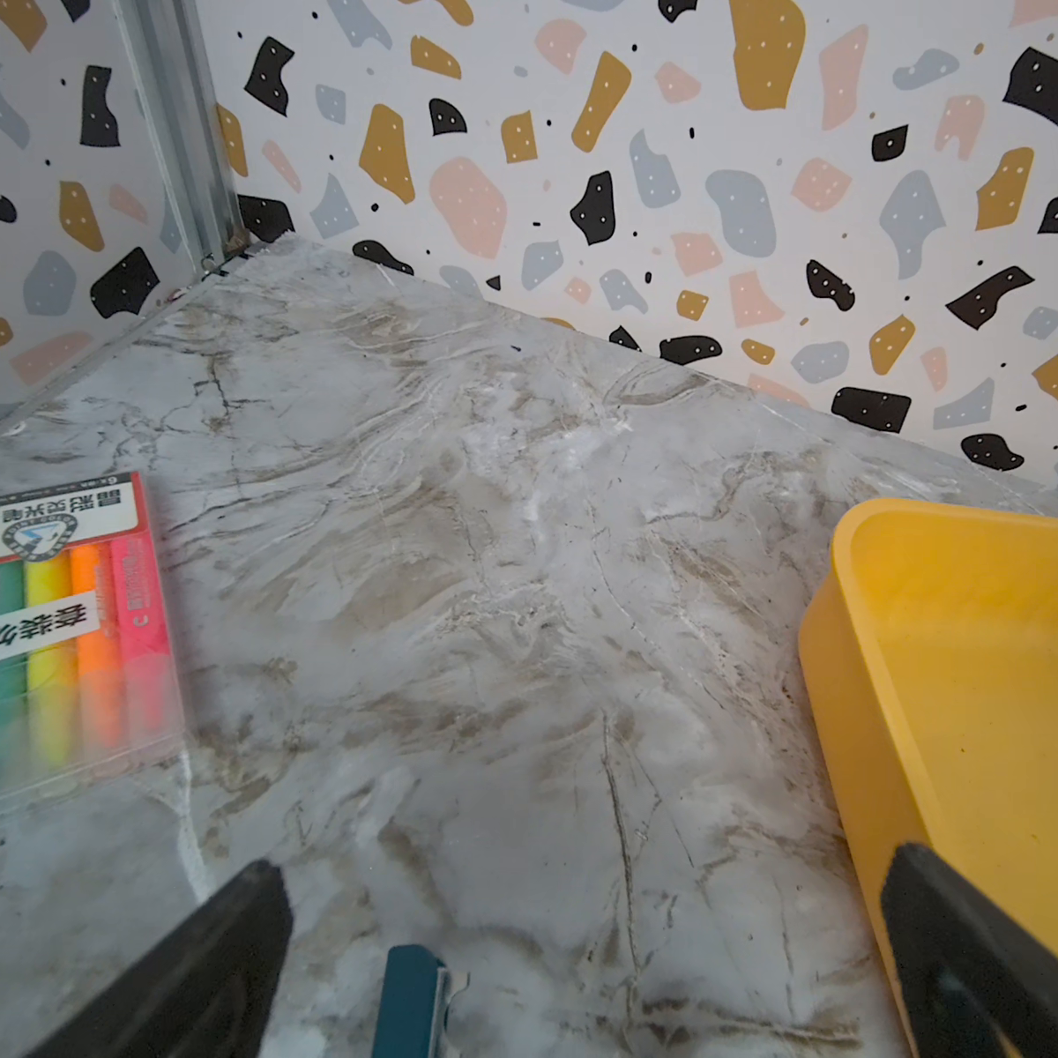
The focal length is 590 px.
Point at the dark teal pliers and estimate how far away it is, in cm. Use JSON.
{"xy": [411, 997], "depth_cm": 16.8}
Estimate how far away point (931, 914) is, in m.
0.082
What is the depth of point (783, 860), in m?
0.233
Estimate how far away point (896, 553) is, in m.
0.280
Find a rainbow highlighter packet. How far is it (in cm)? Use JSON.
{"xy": [13, 622], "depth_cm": 22.0}
